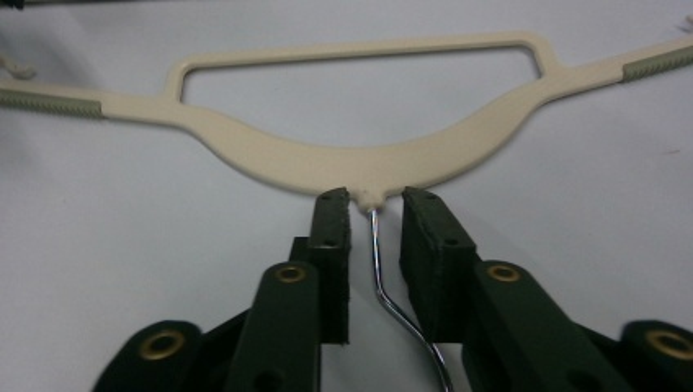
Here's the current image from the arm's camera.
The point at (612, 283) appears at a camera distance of 4.1 in.
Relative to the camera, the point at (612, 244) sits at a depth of 4.3 in.
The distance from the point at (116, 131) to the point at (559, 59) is 7.0 in.
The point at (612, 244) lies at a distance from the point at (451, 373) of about 2.7 in.
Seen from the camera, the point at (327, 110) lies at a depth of 5.4 in.
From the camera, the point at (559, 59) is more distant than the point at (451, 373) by 2.4 in.
